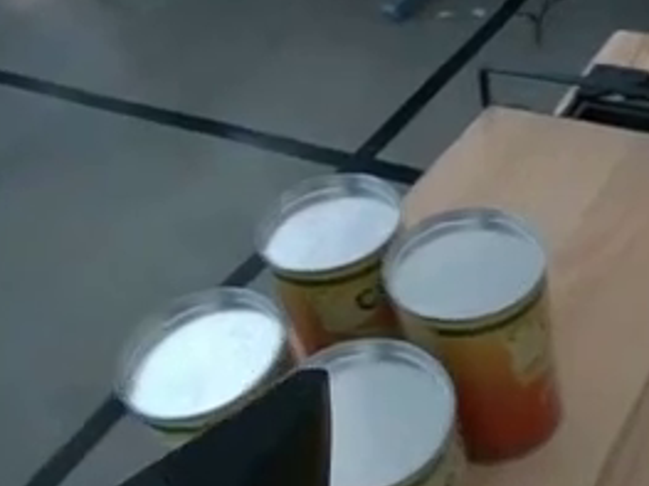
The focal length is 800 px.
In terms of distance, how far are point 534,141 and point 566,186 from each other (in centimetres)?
5.5

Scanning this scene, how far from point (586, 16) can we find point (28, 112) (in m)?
1.976

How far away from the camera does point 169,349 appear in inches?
13.10

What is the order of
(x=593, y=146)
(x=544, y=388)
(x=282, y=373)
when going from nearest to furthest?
(x=282, y=373)
(x=544, y=388)
(x=593, y=146)

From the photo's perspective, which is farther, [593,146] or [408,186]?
[408,186]

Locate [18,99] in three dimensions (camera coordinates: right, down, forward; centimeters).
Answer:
(-108.9, -51.4, 310.6)

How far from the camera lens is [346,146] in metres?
2.394

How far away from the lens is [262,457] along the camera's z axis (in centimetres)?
7.8

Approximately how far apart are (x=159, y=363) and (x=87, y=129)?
103.80 inches

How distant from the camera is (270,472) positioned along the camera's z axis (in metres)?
0.078

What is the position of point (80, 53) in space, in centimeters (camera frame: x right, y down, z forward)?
(-93.0, -73.5, 330.8)

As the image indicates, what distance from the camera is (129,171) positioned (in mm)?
2571

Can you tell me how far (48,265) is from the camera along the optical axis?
230.0cm

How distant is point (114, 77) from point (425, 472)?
9.845 ft

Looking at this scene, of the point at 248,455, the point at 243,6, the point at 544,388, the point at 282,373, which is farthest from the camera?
the point at 243,6

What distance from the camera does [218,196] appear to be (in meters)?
2.362

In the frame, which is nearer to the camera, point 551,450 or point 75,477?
point 551,450

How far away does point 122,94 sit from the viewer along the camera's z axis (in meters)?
2.960

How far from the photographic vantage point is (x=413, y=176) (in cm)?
220.9

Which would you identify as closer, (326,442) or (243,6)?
(326,442)

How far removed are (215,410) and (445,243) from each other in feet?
0.381

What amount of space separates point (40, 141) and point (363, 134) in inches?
44.28

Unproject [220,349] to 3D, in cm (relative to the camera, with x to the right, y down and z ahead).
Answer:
(-4.0, 4.2, 32.4)
